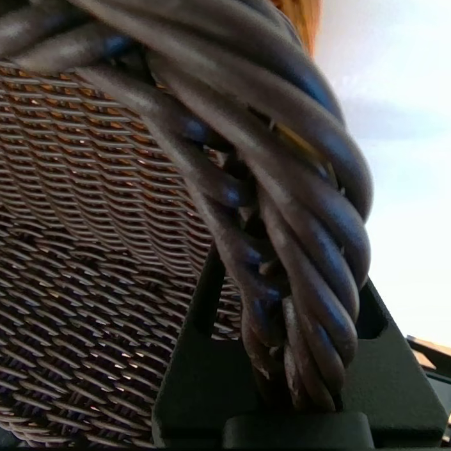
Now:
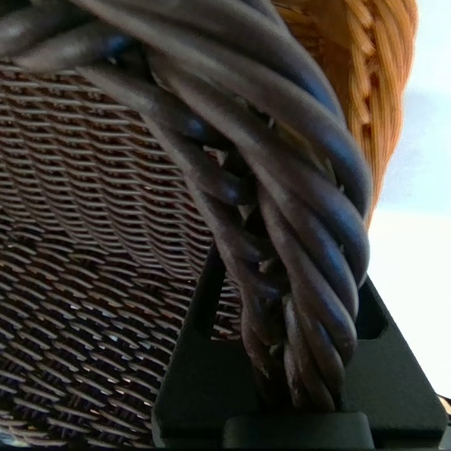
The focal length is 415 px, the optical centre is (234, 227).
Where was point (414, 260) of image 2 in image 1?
[385, 208]
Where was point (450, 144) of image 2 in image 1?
[408, 87]
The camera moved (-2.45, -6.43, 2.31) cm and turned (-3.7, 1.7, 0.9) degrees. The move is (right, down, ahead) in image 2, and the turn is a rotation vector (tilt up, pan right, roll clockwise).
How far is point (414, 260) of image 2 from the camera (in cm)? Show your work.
In image 1: (385, 208)
Lens distortion: small
Without the rotation = (385, 208) rotated by (3.7, -1.7, -0.9) degrees = (371, 179)
Parallax in y = 179 - 260 = -81 px
Pixels from centre = 179 - 227 = -48 px
Depth = (focal length * move down - pixels from centre * move ahead) / parallax = (415 * (-6.43) - (-48) * 2.31) / (-81) = (-2668.45 - (-110.88)) / (-81) = -2557.57 / (-81) = 31.6 cm
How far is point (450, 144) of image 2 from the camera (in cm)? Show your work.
In image 1: (408, 87)
Lens distortion: small
Without the rotation = (408, 87) rotated by (3.7, -1.7, -0.9) degrees = (395, 56)
Parallax in y = 56 - 144 = -88 px
Pixels from centre = 56 - 227 = -171 px
Depth = (focal length * move down - pixels from centre * move ahead) / parallax = (415 * (-6.43) - (-171) * 2.31) / (-88) = (-2668.45 - (-395.01)) / (-88) = -2273.44 / (-88) = 25.8 cm
